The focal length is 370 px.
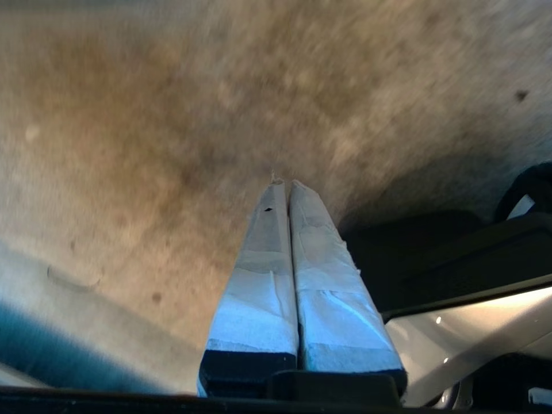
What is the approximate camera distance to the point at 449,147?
1.652 feet

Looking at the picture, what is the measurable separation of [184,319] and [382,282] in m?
0.47

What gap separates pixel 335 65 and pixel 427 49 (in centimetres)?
10.4

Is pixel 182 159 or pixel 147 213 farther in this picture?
pixel 147 213

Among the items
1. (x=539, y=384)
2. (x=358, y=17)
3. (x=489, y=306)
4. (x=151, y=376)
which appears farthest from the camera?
(x=151, y=376)

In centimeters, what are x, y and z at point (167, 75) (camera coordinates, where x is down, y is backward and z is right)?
(-16.6, -46.5, -13.9)

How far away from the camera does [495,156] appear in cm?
50.7

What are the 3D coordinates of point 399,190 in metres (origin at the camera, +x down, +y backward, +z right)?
(-0.022, -0.541, 0.173)

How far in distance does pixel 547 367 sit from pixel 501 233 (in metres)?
0.12

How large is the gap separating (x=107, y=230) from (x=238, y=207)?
8.98 inches

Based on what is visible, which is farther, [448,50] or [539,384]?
[448,50]

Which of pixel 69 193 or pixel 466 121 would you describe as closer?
pixel 466 121

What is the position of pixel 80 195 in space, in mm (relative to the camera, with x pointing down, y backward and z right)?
(-17, -566, -309)

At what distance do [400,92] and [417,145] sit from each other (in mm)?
77

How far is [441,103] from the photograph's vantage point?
0.47m

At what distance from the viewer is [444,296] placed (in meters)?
0.32

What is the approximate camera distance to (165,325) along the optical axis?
2.365 ft

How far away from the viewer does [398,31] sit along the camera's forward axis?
433 mm

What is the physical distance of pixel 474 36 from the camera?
1.420 ft

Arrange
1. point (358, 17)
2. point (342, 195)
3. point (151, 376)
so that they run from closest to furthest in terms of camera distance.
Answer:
point (358, 17)
point (342, 195)
point (151, 376)

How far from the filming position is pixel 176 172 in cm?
53.8

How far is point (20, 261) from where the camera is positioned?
0.65 metres

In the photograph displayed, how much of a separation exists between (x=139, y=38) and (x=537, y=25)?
44.9cm
